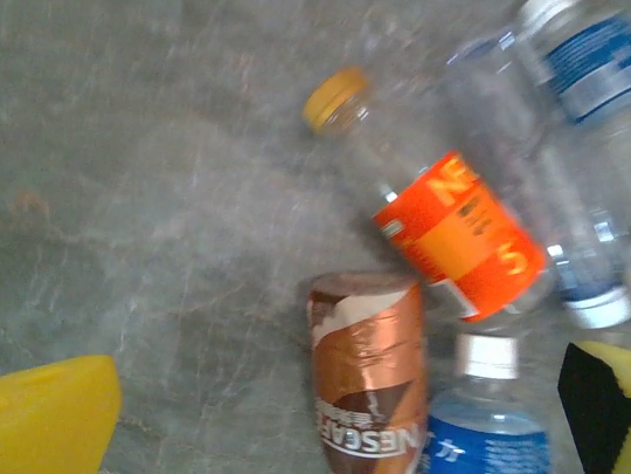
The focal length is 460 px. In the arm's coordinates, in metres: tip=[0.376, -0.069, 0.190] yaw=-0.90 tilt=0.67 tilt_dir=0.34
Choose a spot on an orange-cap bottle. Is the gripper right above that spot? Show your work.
Orange-cap bottle: pixel (427, 201)
Spot straight below the gripper: (266, 312)
Offset right in the image ≈ 0.073 m
Offset up in the image ≈ 0.055 m
Image right, in the arm's axes = (cos(yaw), sin(yaw)) = (cos(-0.90), sin(-0.90)) = (0.622, -0.783)
Image up, in the arm's axes = (-sin(yaw), cos(yaw)) = (0.783, 0.622)
Move = offset right × image right + offset up × image up = 0.073 × (0.622, -0.783) + 0.055 × (0.783, 0.622) = (0.088, -0.023) m
Goal = tip + move = (0.376, -0.069) + (0.088, -0.023) = (0.464, -0.092) m
Length of the move = √(0.088² + (-0.023)²) = 0.091 m
Lined up (within 0.02 m)? 0.091 ≥ 0.02, so no
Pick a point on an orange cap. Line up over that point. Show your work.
Orange cap: pixel (346, 82)
Spot straight below the gripper: (266, 312)
Offset right in the image ≈ 0.037 m
Offset up in the image ≈ 0.122 m
Image right, in the arm's axes = (cos(yaw), sin(yaw)) = (cos(-0.90), sin(-0.90)) = (0.622, -0.783)
Image up, in the arm's axes = (-sin(yaw), cos(yaw)) = (0.783, 0.622)
Move = offset right × image right + offset up × image up = 0.037 × (0.622, -0.783) + 0.122 × (0.783, 0.622) = (0.119, 0.047) m
Goal = tip + move = (0.376, -0.069) + (0.119, 0.047) = (0.495, -0.022) m
Length of the move = √(0.119² + 0.047²) = 0.128 m
Lined up already (within 0.02 m)? 0.128 ≥ 0.02, so no
